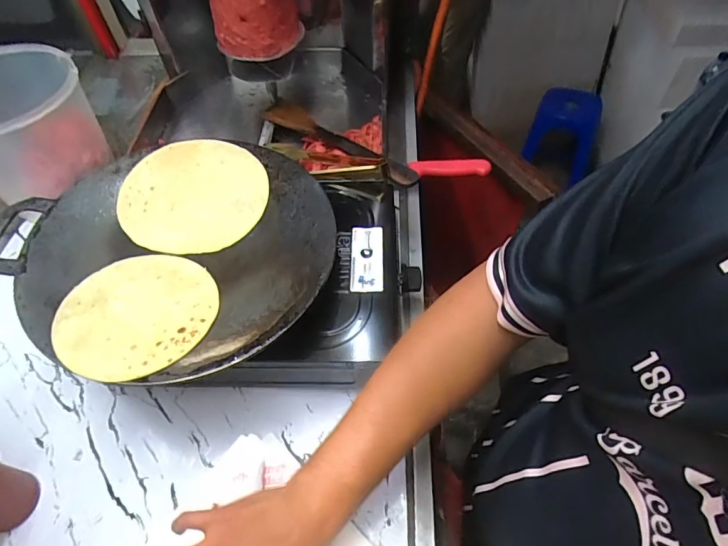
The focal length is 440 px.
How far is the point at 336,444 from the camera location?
1.256ft

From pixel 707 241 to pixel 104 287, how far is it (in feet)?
1.684

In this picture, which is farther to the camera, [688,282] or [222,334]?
[222,334]

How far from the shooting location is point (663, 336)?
227 mm

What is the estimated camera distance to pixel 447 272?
3.002 ft

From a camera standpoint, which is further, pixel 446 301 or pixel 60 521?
pixel 60 521

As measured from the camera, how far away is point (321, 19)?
31.92 inches

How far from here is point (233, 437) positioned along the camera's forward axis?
506 mm

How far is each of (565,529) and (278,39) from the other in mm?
674

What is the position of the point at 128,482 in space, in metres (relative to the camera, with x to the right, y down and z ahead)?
(-0.258, 0.230, 0.482)

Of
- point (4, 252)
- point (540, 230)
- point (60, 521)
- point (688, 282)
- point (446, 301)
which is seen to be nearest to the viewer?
point (688, 282)

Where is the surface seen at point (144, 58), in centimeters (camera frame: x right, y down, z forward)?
(-51.3, -50.3, 102.5)

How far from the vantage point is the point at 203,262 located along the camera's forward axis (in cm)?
49.4

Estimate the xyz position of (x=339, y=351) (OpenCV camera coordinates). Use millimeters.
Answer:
(-26, 83, 463)

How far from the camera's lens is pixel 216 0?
60.2 cm

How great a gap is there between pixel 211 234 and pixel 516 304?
0.358 metres

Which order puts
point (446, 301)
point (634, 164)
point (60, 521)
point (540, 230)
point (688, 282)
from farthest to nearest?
point (60, 521) > point (446, 301) > point (540, 230) > point (634, 164) > point (688, 282)

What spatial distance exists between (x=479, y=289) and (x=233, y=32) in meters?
0.530

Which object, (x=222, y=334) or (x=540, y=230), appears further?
(x=222, y=334)

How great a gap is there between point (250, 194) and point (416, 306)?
0.862ft

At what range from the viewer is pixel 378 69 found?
0.816m

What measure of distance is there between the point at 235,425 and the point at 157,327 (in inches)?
6.22

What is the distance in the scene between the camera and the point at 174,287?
47.4 cm
